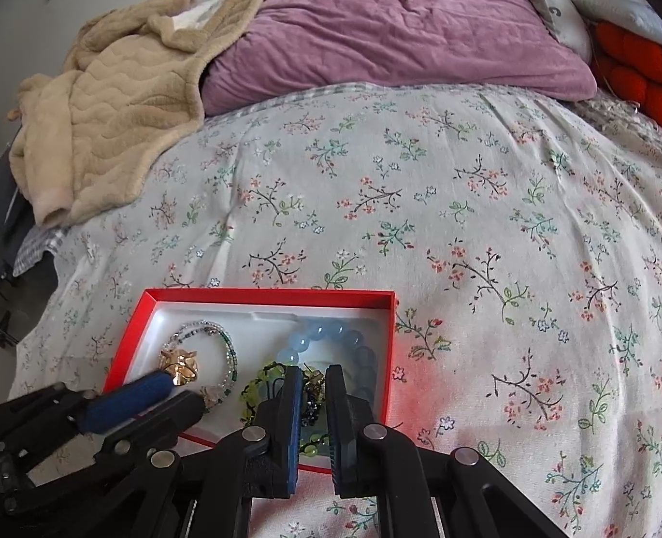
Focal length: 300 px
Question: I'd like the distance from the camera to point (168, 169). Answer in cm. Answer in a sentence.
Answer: Point (168, 169) has a depth from the camera of 38.5 cm.

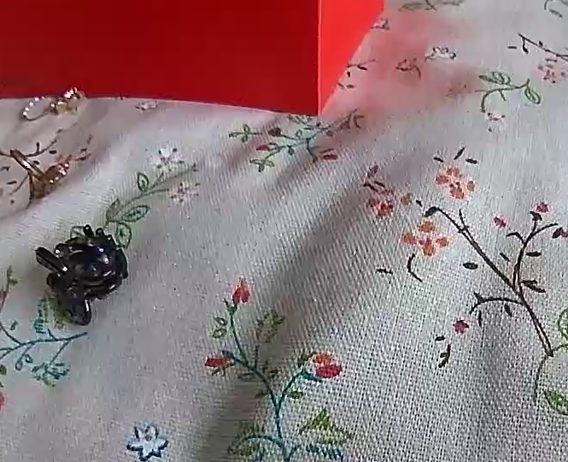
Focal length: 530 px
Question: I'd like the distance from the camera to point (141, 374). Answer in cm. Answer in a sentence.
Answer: Point (141, 374) has a depth from the camera of 12.3 cm.

